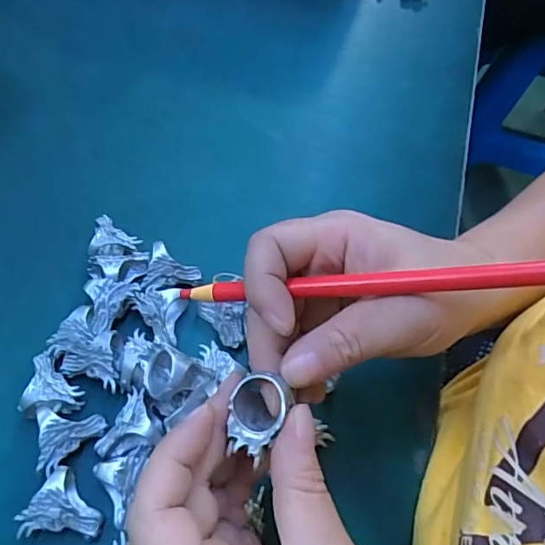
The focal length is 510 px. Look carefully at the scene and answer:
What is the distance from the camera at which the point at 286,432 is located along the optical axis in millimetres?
196

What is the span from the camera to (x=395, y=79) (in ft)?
1.480

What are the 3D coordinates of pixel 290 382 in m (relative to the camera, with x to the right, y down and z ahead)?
(0.007, 0.043, 0.206)

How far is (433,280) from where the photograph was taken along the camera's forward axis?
0.655ft

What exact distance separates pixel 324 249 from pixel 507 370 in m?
0.094

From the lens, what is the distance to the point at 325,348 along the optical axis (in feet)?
0.677

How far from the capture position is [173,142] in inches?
15.72

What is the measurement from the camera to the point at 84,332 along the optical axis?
29.2 centimetres

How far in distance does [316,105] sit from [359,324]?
27.5cm

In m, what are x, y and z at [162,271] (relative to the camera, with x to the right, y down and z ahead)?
(-0.070, -0.001, 0.318)

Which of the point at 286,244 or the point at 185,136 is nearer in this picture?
the point at 286,244

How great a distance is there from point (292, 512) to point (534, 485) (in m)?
0.087

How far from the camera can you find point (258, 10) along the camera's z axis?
483 millimetres

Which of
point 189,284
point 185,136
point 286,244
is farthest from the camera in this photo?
point 185,136

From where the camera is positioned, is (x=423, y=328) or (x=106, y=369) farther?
(x=106, y=369)

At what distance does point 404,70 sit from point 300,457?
381 mm

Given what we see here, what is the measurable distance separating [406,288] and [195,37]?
369 mm

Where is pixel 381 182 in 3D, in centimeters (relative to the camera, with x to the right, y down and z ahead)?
(8.4, -7.0, 39.8)

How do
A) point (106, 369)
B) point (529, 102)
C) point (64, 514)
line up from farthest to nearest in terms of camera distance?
point (529, 102)
point (106, 369)
point (64, 514)

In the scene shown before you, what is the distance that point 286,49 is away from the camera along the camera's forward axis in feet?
1.511

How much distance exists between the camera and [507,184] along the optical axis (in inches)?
45.43

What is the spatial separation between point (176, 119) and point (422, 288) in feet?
0.932

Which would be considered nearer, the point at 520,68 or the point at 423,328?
the point at 423,328
